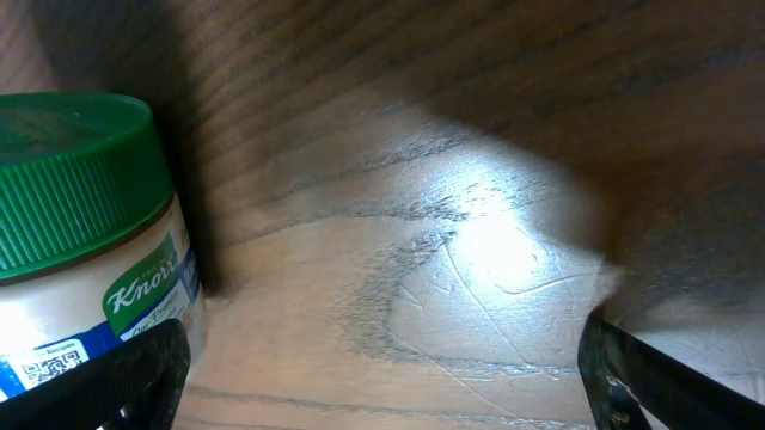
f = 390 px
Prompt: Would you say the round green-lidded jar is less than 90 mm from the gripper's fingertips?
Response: Yes

